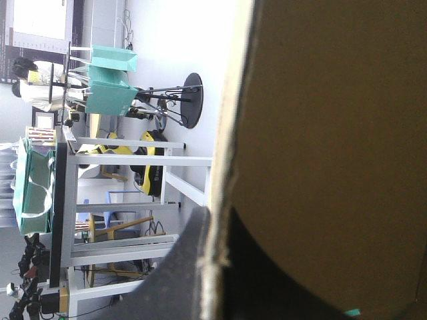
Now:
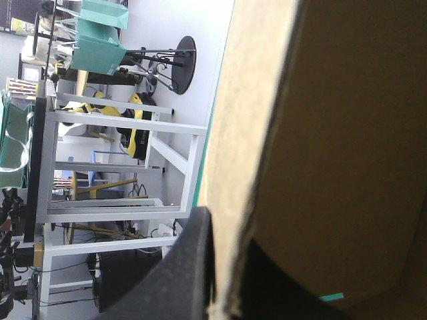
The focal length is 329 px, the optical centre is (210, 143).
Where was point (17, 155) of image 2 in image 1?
[40, 200]
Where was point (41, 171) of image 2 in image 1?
[64, 214]
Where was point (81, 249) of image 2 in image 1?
[105, 291]
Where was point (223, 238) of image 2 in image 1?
moved
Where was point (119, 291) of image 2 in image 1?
out of view
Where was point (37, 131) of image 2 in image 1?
[59, 174]
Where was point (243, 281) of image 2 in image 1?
on the gripper
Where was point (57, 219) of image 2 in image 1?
[79, 261]
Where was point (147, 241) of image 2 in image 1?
hidden
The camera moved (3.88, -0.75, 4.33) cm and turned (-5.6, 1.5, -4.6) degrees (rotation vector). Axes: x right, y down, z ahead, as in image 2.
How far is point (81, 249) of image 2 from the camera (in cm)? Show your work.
Same point in image 1: (105, 291)
Lens distortion: small
Without the rotation = (105, 291) rotated by (5.6, -1.5, 4.6) degrees = (89, 246)
Parallax in x = 89 - 81 = 8 px, too small to triangulate
Estimated depth ≈ 201.9 cm
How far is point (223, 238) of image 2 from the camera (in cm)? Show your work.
Same point in image 1: it moved, so can't triangulate
Estimated depth ≈ 9.1 cm
